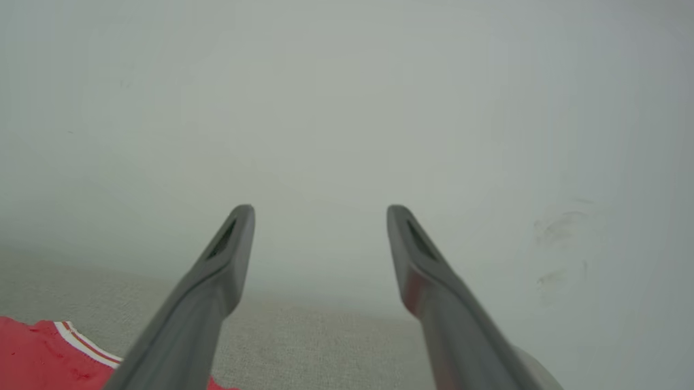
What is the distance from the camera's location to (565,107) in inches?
20.32

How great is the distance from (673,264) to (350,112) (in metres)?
0.604

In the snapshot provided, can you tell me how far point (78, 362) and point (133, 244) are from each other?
13.52 inches

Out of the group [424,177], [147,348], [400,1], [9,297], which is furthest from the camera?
[424,177]

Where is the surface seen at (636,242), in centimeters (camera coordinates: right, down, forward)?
(47.7, 7.9, 57.7)

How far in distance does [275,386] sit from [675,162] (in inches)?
25.98

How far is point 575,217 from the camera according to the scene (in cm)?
56.4

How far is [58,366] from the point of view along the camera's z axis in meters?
0.268

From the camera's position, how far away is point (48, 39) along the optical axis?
48.0cm

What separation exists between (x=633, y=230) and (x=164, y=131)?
0.786 m

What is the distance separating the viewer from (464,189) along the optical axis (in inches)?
21.74

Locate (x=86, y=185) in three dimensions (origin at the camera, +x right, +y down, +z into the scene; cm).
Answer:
(-46.8, -1.7, 54.9)

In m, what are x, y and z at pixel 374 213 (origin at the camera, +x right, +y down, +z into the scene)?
(0.045, 0.031, 0.564)

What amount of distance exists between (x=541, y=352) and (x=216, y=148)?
0.688 meters

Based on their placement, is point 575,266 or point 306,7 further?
point 575,266

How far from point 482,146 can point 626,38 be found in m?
0.241

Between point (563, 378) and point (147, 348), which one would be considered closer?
point (147, 348)

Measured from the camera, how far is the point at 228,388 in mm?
283

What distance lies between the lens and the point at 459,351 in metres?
0.066

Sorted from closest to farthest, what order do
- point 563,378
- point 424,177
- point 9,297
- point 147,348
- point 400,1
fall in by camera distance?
point 147,348 < point 9,297 < point 400,1 < point 424,177 < point 563,378

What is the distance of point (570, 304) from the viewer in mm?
609

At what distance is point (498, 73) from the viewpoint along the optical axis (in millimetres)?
503

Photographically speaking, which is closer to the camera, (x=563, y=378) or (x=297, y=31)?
(x=297, y=31)
